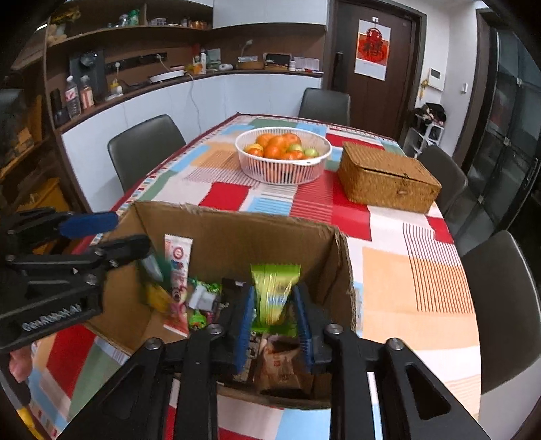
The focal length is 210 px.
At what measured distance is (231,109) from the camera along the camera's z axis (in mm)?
1749

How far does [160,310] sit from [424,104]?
2.422m

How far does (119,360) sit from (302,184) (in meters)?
0.516

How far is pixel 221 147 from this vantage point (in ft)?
2.168

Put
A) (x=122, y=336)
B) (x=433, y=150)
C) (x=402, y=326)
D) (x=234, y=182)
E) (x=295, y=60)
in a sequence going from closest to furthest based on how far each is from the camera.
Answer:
1. (x=122, y=336)
2. (x=402, y=326)
3. (x=234, y=182)
4. (x=433, y=150)
5. (x=295, y=60)

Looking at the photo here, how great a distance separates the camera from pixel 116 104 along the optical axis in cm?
66.6

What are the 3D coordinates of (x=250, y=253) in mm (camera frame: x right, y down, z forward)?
(-24, 21, 220)

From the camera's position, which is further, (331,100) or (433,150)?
(331,100)

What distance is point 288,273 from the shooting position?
0.391 feet

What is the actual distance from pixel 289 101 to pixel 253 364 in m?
1.925

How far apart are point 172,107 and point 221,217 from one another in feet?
4.422

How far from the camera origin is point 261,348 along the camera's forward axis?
8.16 inches

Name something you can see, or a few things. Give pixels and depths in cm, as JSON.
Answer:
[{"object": "light green packet", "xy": [274, 291], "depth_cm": 11.3}]

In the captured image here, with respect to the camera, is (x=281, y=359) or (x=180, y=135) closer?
(x=281, y=359)

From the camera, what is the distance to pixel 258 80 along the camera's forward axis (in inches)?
59.07

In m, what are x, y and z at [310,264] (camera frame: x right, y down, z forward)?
(0.040, 0.034, 0.218)

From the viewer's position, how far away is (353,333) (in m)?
0.072

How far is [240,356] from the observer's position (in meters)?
0.068
